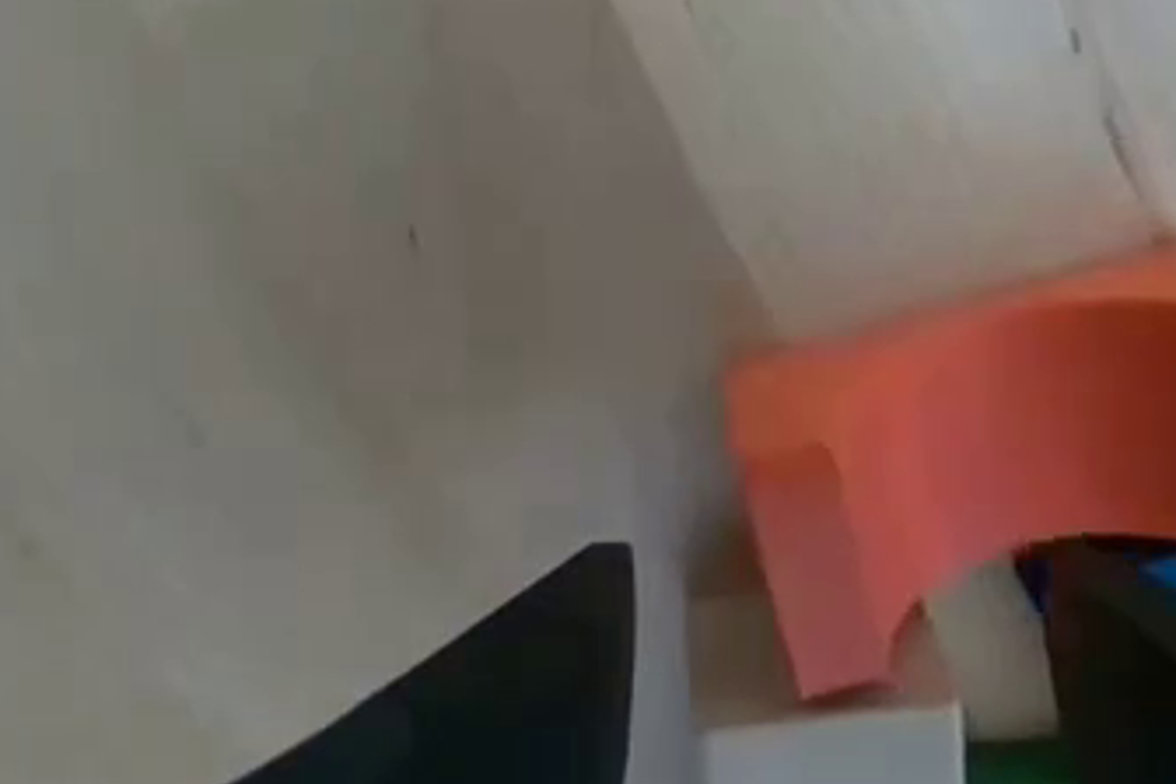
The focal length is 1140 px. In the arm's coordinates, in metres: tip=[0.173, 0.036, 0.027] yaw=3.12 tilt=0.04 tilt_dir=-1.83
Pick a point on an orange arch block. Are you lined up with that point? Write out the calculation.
Orange arch block: pixel (1030, 442)
Where the gripper would land: (844, 548)
Error right in the image ≈ 0.023 m
Error up in the image ≈ 0.006 m
Image right, in the arm's axes = (cos(yaw), sin(yaw)) = (cos(3.12), sin(3.12)) = (-1.000, 0.022)
Image up, in the arm's axes = (-sin(yaw), cos(yaw)) = (-0.022, -1.000)
Move = error right * image right + error up * image up = 0.023 * (-1.000, 0.022) + 0.006 * (-0.022, -1.000) = (-0.023, -0.005) m
Target = tip + move = (0.173, 0.036) + (-0.023, -0.005) = (0.150, 0.031) m
Length of the move = sqrt((-0.023)^2 + (-0.005)^2) = 0.024 m
Lined up (within 0.02 m)? 0.024 >= 0.02, so no
